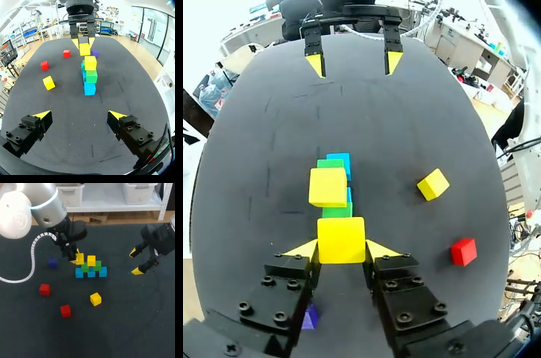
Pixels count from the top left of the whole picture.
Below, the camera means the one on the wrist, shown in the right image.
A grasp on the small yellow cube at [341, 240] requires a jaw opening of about 3.5cm.
